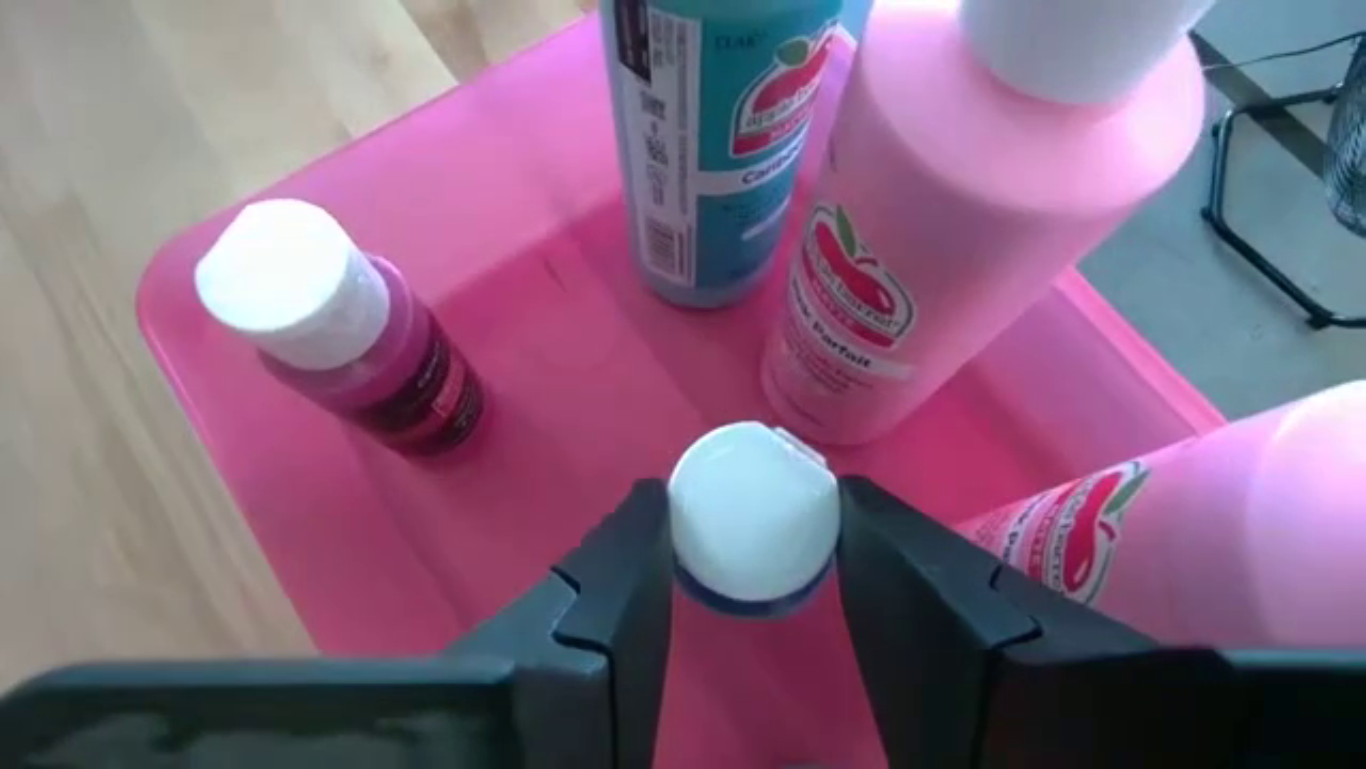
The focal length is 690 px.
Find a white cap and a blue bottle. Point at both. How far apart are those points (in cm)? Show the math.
White cap: at (291, 287), depth ≈ 12.2 cm
Blue bottle: at (713, 60), depth ≈ 12.5 cm
Offset in the image plane ≈ 8.6 cm
Depth offset = 12.5 - 12.2 = 0.3 cm
Straight-line distance = sqrt(offset in the image plane^2 + depth offset^2) = sqrt(8.6^2 + 0.3^2) = 8.6 cm
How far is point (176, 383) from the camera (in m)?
0.218
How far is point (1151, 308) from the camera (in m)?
1.190
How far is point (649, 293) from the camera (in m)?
0.234
